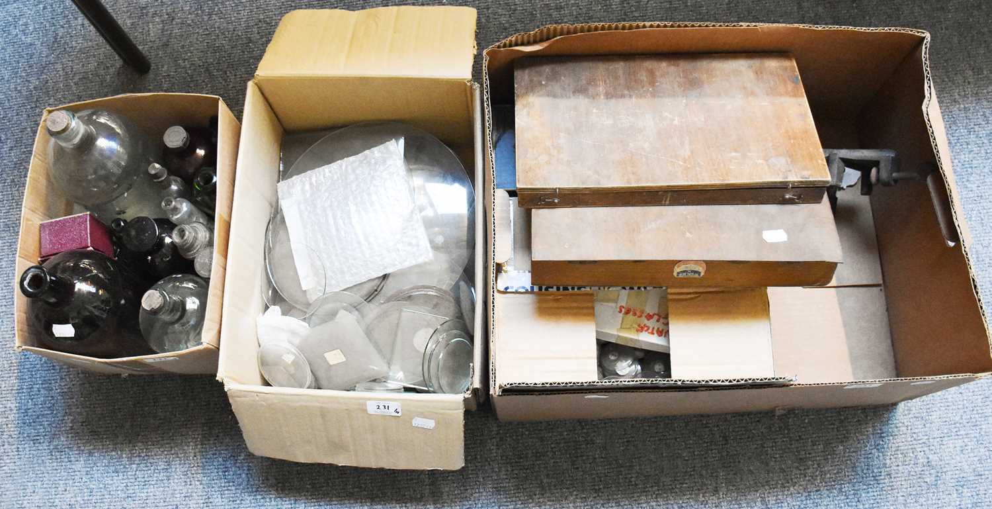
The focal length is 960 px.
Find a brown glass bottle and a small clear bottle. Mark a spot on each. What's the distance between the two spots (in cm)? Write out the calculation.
Brown glass bottle: pixel (84, 306), depth ≈ 125.0 cm
Small clear bottle: pixel (101, 164), depth ≈ 131.8 cm
Gap across the image ≈ 19.2 cm
Depth gap = 131.8 - 125.0 = 6.8 cm
Straight-line distance = sqrt(gap across the image^2 + depth gap^2) = sqrt(19.2^2 + 6.8^2) = 20.4 cm
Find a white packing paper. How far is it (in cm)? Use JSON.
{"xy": [354, 220], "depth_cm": 137.6}
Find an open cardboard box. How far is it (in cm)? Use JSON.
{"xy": [329, 98], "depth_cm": 136.9}
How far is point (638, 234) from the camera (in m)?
1.200
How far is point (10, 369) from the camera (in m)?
1.482
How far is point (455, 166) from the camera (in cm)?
144.2
